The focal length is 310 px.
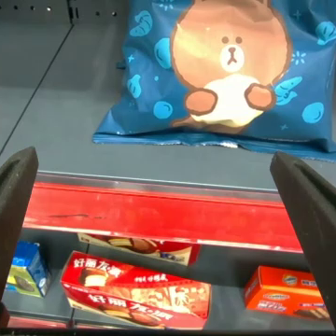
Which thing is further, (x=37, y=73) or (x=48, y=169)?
(x=37, y=73)

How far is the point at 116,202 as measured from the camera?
0.738ft

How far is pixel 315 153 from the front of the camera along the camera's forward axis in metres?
0.259

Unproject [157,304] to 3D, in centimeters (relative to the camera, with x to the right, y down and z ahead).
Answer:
(-1.6, 20.4, 45.5)

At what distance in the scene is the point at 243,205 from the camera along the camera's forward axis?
0.226 m

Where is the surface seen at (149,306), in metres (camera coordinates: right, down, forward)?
(-0.029, 0.208, 0.458)

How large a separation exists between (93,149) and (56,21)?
0.809 feet

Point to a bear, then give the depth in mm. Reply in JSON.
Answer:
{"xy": [230, 76], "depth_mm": 210}

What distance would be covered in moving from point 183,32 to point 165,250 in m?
0.449

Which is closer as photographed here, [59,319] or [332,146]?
[332,146]

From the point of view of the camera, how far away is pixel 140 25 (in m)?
0.206

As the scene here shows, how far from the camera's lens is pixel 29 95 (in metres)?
0.286

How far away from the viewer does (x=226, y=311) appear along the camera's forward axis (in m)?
0.553

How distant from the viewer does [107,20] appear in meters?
0.388

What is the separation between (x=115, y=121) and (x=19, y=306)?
458 mm

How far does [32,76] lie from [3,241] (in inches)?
10.48

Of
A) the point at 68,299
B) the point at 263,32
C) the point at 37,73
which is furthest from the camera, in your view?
the point at 68,299

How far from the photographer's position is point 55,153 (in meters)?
0.238
